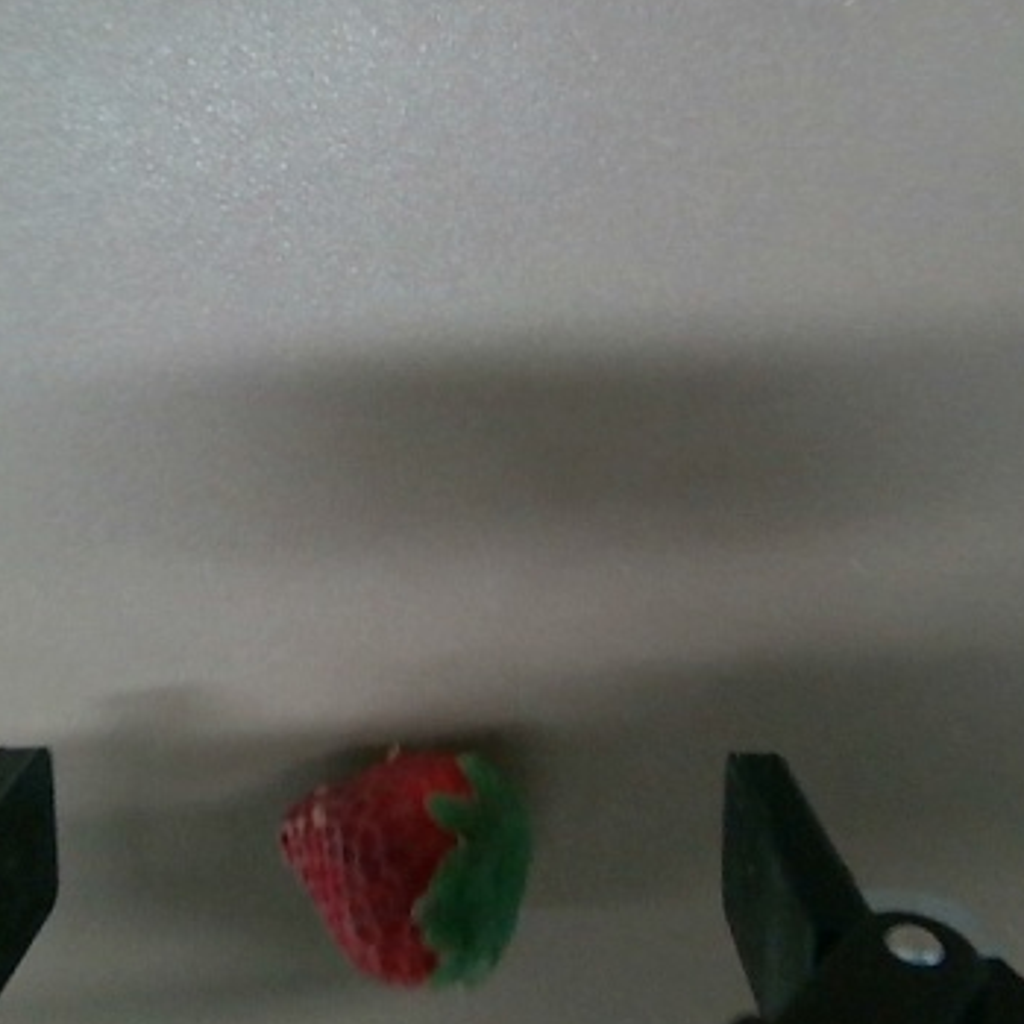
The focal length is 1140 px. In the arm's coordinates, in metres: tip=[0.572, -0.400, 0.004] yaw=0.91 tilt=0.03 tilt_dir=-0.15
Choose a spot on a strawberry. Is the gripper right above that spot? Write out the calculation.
Strawberry: at (409, 864)
Going straight down, the gripper lands at: (392, 777)
Gap right in the picture ≈ 0.003 m
Gap up in the picture ≈ -0.008 m
Picture right, in the arm's axes = (cos(yaw), sin(yaw)) = (cos(0.91), sin(0.91)) = (0.614, 0.790)
Picture up, in the arm's axes = (-sin(yaw), cos(yaw)) = (-0.790, 0.614)
Move = gap right · picture right + gap up · picture up = 0.003 · (0.614, 0.790) + (-0.008) · (-0.790, 0.614) = (0.008, -0.003) m
New position = tip + move = (0.572, -0.400) + (0.008, -0.003) = (0.580, -0.403) m
Length of the move = √(0.008² + (-0.003)²) = 0.009 m
Lined up (within 0.02 m)? 0.009 < 0.02, so yes
